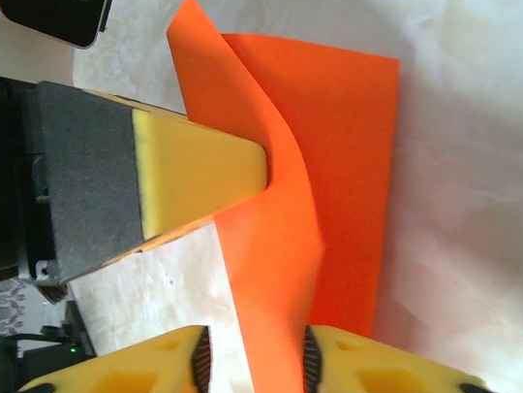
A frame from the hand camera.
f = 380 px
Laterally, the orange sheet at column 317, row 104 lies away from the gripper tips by 0.02 metres right.
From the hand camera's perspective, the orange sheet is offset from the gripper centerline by 0.04 metres up.
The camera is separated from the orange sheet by 0.14 metres.
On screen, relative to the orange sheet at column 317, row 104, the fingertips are lower.
